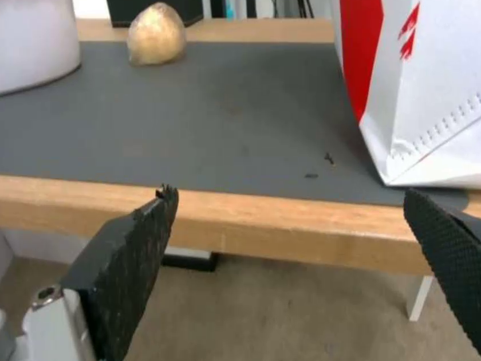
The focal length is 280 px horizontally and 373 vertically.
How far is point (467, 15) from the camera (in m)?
0.165
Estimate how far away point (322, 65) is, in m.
0.418
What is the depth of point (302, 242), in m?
0.200
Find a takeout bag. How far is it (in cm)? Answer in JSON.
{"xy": [453, 89], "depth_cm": 18.2}
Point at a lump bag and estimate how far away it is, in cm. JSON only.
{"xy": [156, 34], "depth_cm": 41.8}
